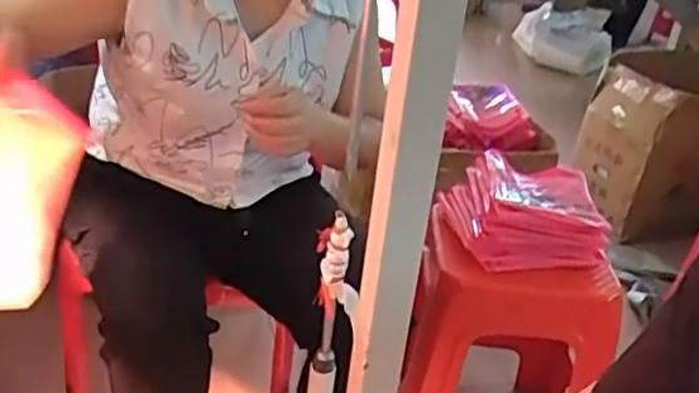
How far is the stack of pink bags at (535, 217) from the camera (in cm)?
129.8
